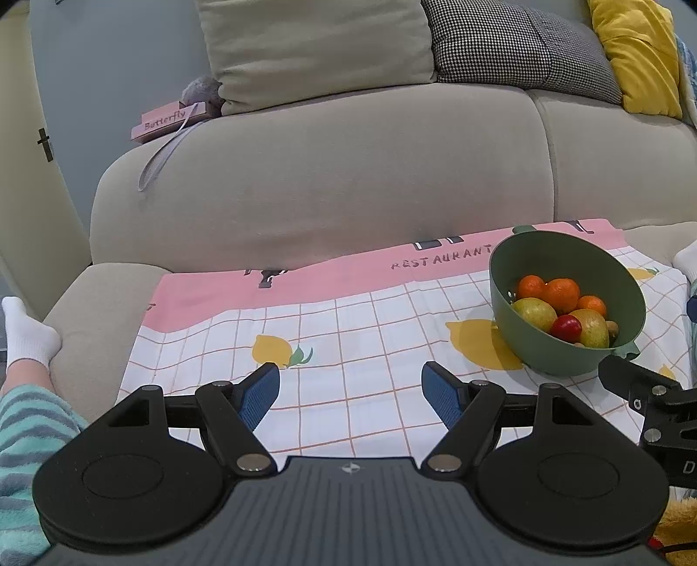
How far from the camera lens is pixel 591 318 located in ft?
0.883

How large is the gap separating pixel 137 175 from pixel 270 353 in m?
0.458

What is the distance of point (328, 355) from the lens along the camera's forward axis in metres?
0.366

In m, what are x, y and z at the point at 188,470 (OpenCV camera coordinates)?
(-0.033, 0.037, 0.053)

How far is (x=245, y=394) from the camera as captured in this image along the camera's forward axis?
0.343 feet

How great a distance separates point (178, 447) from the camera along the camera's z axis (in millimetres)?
60

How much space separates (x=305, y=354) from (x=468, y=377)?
0.186m

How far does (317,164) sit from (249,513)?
525mm

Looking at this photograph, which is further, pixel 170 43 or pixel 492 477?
pixel 170 43

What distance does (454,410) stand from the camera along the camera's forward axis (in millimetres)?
105

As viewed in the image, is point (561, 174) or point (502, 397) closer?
point (502, 397)

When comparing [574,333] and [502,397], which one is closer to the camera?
[502,397]

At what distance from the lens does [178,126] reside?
537 millimetres

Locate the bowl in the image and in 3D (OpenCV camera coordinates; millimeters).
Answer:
[548, 251], at (259, -51, 367)

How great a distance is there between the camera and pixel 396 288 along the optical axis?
444 mm

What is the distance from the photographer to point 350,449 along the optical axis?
270mm

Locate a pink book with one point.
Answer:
(168,121)

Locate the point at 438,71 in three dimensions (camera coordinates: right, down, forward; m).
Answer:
(0.176, -0.438, 0.525)

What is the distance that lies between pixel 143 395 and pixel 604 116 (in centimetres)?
85.3
